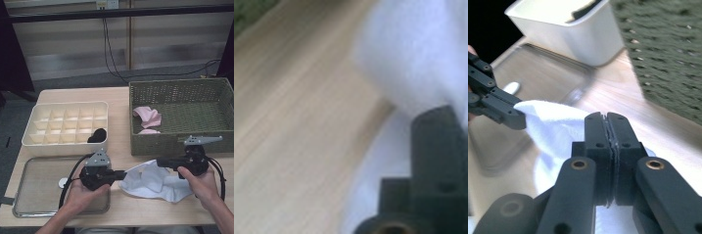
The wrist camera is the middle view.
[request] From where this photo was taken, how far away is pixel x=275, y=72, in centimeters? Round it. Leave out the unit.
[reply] 20
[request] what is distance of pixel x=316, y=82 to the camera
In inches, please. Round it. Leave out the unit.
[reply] 8
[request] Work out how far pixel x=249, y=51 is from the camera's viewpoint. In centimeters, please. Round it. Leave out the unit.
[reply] 21
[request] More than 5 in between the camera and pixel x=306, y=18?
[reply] yep
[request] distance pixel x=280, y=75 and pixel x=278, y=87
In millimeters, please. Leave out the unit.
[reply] 6
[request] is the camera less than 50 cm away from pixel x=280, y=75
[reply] yep
